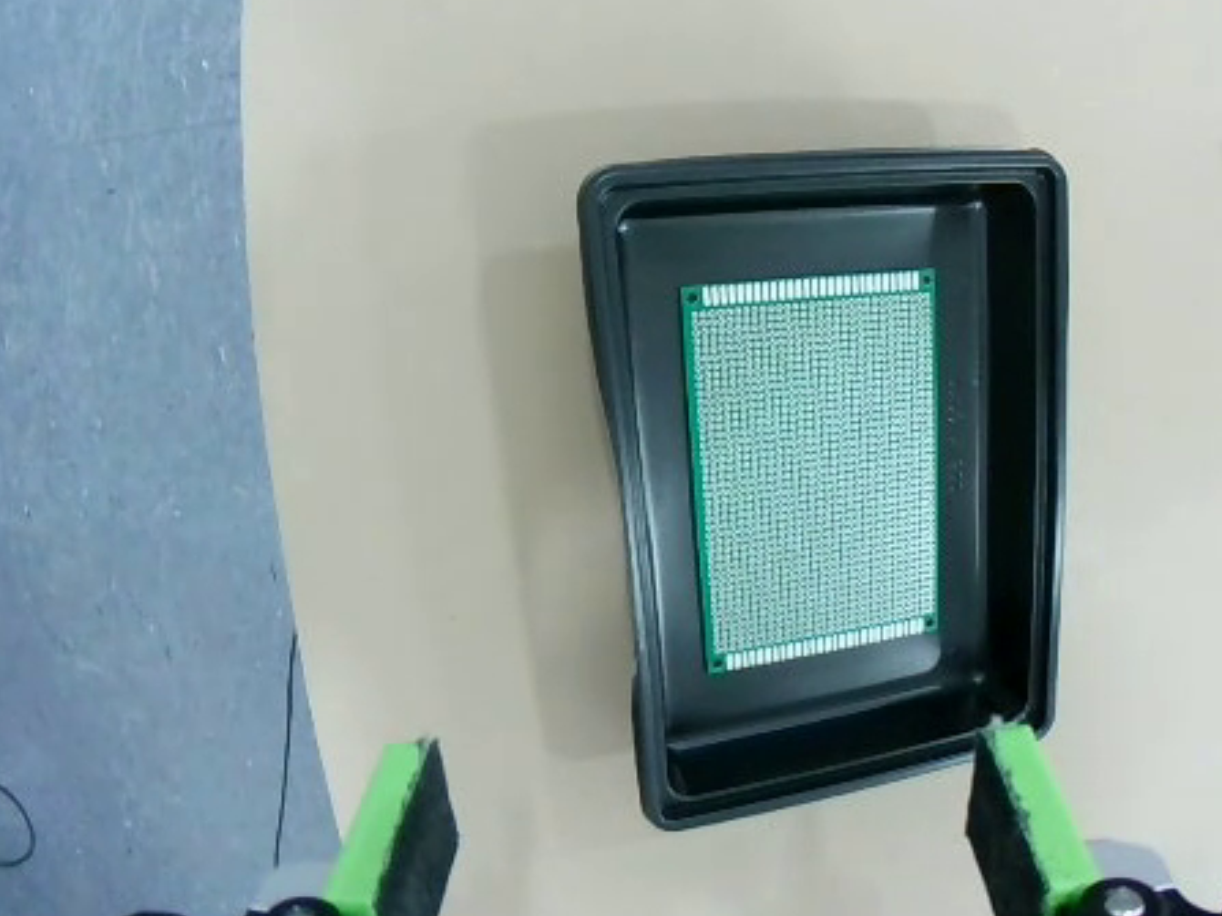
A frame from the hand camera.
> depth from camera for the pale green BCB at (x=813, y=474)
29.6 centimetres
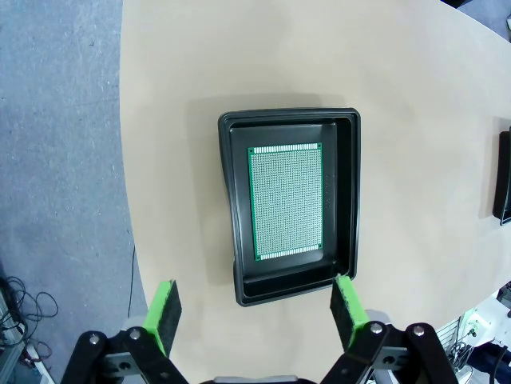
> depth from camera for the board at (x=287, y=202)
29.6 centimetres
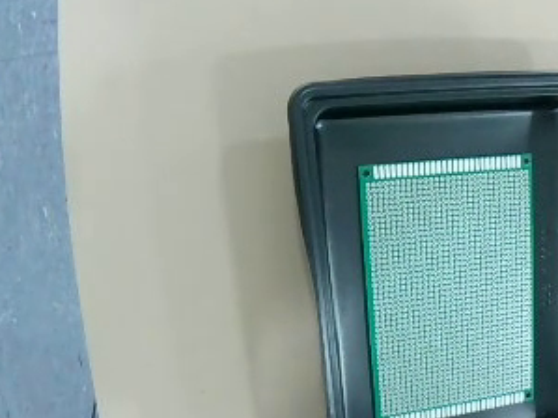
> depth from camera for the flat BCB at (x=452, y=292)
29.6 centimetres
